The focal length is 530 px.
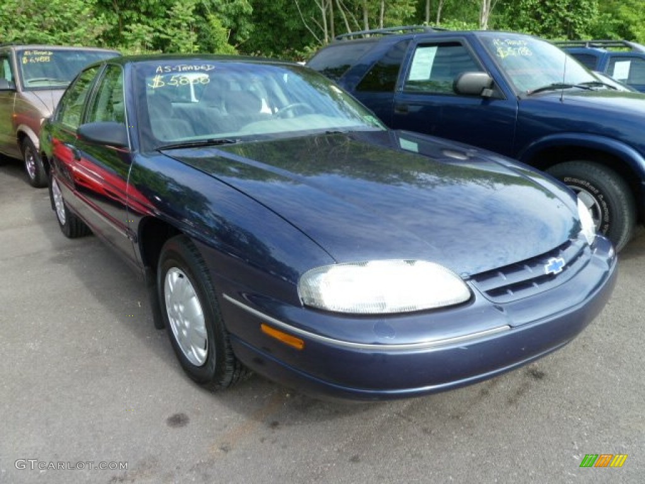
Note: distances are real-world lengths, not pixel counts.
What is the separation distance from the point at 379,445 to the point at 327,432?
231 mm

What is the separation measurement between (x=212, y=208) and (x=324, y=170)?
58 centimetres

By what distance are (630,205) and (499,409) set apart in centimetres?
219

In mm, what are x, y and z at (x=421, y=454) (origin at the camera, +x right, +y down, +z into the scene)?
(392, 840, 2082)

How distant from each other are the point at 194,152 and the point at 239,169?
38 centimetres

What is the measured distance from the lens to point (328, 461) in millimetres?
2064

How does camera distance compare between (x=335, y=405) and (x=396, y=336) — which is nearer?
(x=396, y=336)

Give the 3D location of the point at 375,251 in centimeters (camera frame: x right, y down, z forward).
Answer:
(19, 3, 185)

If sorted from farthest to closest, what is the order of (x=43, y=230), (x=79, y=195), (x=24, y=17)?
1. (x=24, y=17)
2. (x=43, y=230)
3. (x=79, y=195)

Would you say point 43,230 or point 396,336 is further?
point 43,230

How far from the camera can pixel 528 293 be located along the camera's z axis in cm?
194

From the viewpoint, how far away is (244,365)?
7.07 feet

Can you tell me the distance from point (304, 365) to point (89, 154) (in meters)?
2.32

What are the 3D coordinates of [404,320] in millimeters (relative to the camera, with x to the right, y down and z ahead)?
(274, 264, 1771)

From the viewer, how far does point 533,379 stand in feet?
8.30

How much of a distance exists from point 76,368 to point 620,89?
481 cm

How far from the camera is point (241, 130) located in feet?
9.80

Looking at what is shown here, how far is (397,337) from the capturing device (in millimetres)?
1732

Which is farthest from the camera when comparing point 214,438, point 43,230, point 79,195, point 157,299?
point 43,230

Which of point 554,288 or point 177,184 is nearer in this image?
point 554,288

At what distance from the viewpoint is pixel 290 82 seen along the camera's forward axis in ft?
11.4

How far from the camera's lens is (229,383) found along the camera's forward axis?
7.77 feet

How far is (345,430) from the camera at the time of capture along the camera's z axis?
224 cm
